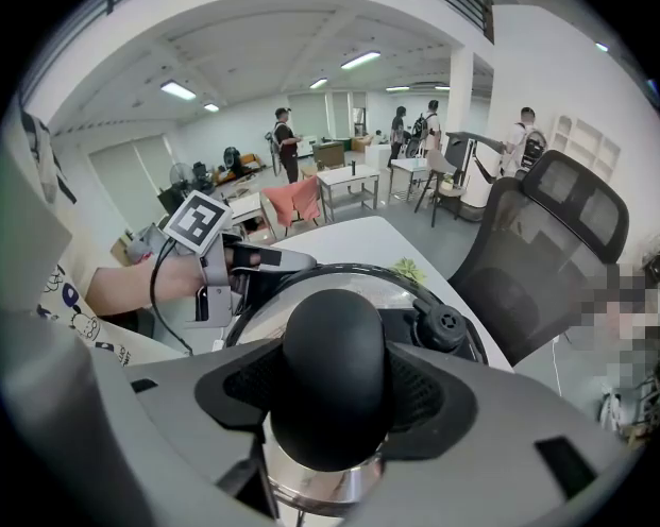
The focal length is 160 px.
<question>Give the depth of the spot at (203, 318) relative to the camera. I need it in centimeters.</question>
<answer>15 cm</answer>
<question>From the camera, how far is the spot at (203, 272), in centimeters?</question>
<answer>15 cm</answer>
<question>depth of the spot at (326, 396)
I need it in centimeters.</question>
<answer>8 cm</answer>
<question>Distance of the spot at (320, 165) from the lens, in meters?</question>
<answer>3.06 m</answer>
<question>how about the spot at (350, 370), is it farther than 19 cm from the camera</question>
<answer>no</answer>
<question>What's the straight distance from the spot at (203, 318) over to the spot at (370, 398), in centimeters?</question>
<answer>19 cm</answer>
